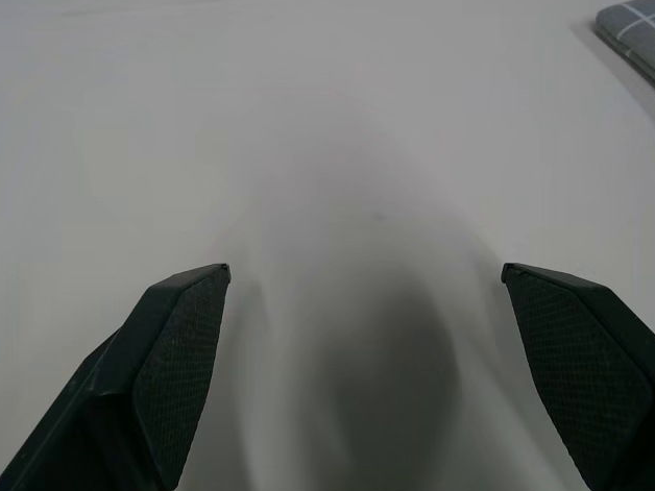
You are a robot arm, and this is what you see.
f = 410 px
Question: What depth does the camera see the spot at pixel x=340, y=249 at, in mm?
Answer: Roughly 128 millimeters from the viewpoint.

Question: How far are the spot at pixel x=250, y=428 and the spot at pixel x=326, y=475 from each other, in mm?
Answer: About 21 millimeters.

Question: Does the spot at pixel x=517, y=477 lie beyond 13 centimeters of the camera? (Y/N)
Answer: N

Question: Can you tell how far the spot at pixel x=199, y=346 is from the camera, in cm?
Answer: I'd estimate 8.1 centimeters.

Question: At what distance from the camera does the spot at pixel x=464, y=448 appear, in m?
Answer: About 0.095 meters.

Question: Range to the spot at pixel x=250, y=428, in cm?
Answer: 9.9 centimeters, roughly.

